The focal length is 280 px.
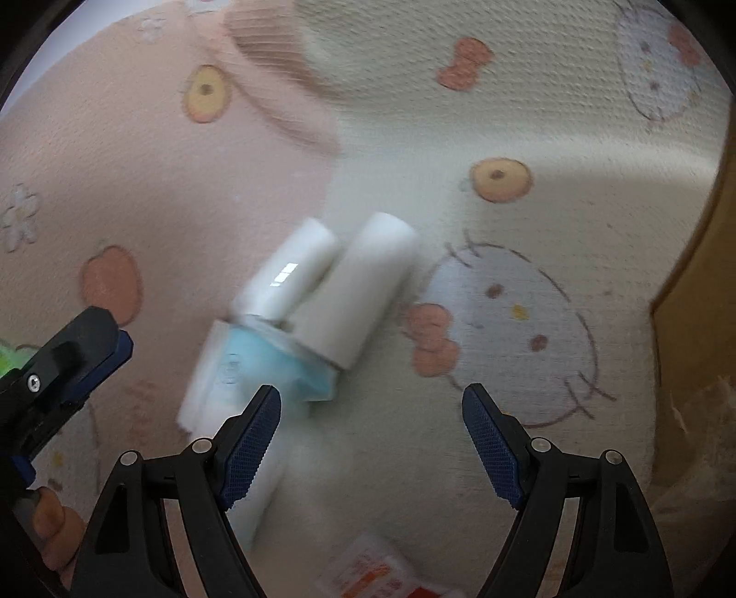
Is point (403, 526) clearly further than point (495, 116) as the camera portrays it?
No

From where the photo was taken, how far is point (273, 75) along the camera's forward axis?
0.618 ft

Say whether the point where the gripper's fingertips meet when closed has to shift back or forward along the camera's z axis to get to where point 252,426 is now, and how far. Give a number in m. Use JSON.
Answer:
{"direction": "back", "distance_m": 0.045}

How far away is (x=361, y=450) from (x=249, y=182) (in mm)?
254

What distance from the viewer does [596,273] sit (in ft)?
0.453

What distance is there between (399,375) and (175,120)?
0.318 metres

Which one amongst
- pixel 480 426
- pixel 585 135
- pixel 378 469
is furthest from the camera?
pixel 585 135

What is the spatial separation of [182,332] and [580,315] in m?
0.303

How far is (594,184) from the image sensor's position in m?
0.158

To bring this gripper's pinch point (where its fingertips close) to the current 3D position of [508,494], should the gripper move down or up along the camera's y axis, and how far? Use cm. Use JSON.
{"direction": "down", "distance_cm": 1.8}

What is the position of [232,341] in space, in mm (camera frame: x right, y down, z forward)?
(-102, 24, 189)

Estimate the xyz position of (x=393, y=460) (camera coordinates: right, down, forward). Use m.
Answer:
(0.013, 0.089, 0.149)

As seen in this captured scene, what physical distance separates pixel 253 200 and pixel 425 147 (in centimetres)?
17.8

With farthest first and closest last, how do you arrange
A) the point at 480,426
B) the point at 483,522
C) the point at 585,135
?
the point at 585,135
the point at 483,522
the point at 480,426

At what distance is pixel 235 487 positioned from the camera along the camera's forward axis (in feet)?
0.208

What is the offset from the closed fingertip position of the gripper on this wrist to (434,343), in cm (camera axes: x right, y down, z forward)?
(3.8, -1.5, 4.2)

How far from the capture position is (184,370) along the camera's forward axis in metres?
0.208

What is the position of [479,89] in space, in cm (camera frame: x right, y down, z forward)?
(9.4, -19.1, 17.7)

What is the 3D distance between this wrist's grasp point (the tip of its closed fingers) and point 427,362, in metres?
0.051

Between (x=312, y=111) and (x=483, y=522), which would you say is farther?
(x=312, y=111)

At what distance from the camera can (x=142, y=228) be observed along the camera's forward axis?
0.180m

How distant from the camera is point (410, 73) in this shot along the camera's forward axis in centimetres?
18.0

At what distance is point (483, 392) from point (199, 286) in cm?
24.0

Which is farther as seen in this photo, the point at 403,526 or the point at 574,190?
the point at 574,190

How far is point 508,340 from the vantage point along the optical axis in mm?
151

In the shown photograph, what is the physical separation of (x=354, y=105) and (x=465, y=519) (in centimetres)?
33.7

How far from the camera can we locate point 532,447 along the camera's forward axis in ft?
0.222
